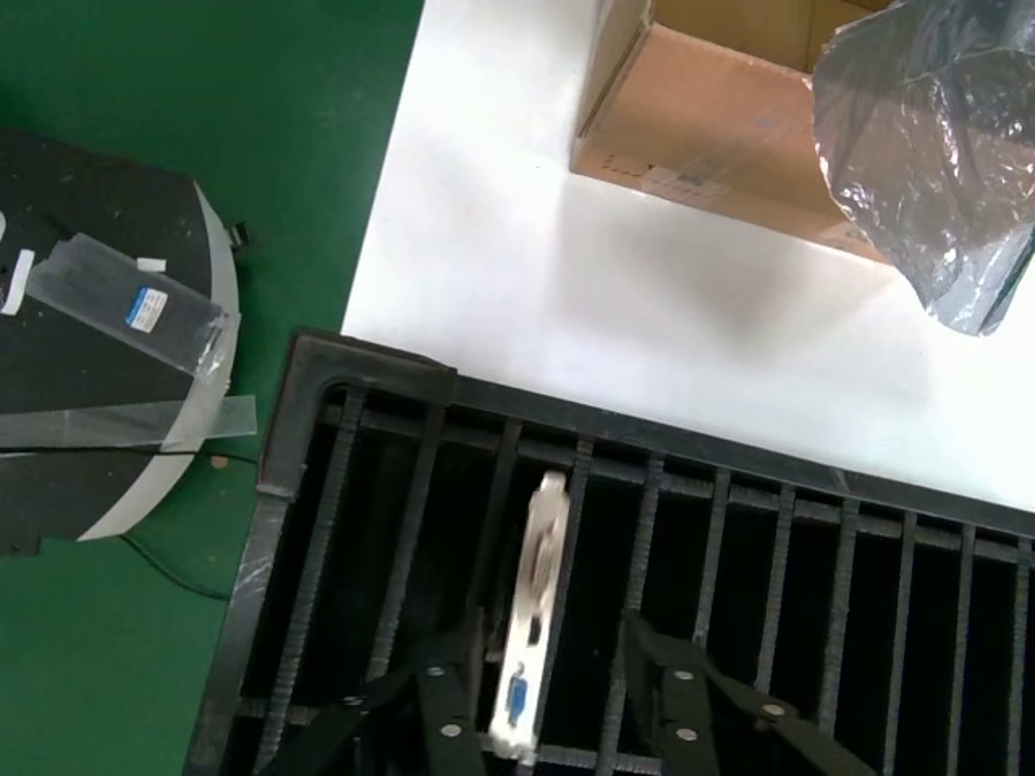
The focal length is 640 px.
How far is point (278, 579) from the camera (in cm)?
28.7
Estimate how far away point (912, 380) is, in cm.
51.9
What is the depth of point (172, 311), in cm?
82.3
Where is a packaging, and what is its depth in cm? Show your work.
Location: (88, 282)
Edge pixels: (47, 260), (226, 350)
Span in pixels = √((226 − 47)² + (350 − 260)²) = 200 px
Real span ≈ 24.4 cm
Depth = focal length × real span / span in pixels = 640 × 24.4 / 200 = 78.1 cm
